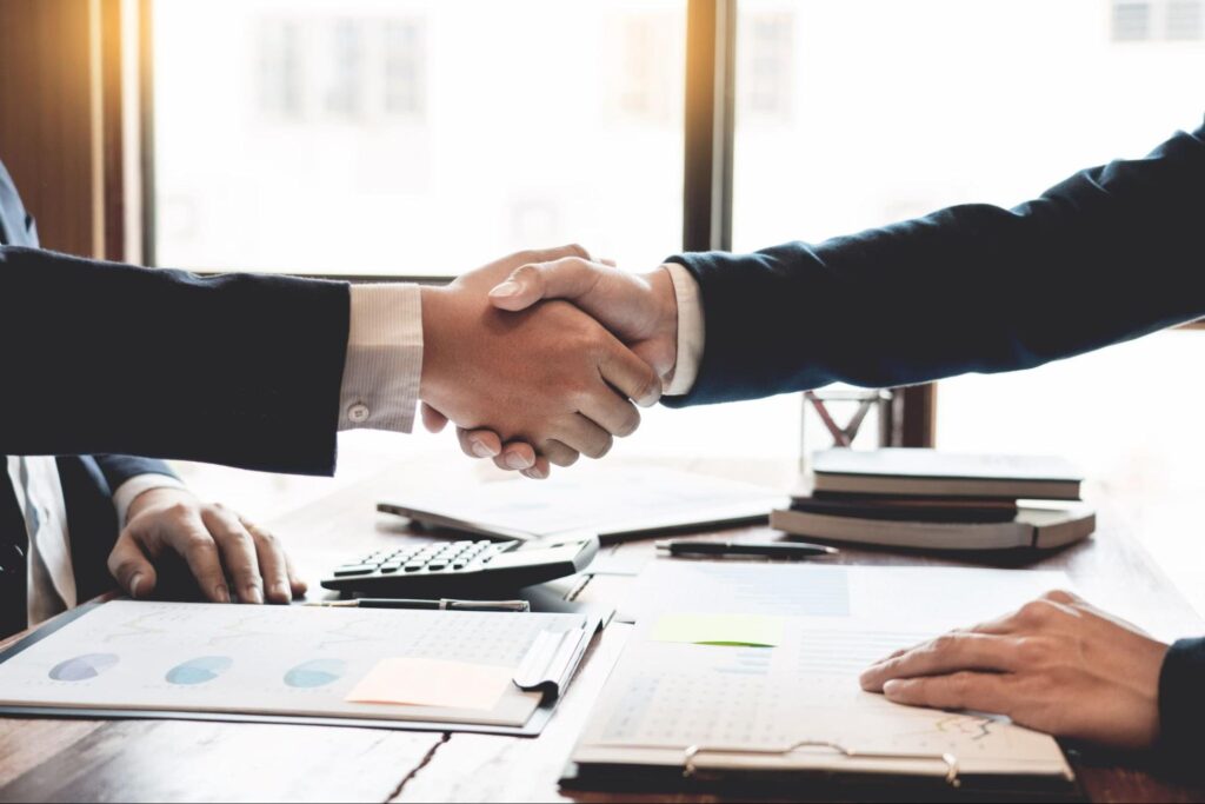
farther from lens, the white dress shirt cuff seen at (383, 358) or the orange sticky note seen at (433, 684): The white dress shirt cuff.
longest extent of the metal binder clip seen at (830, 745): 0.111 metres.
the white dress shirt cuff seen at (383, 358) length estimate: 0.085 metres.
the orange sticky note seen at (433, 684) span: 0.076 metres.
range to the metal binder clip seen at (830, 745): 0.771 metres.
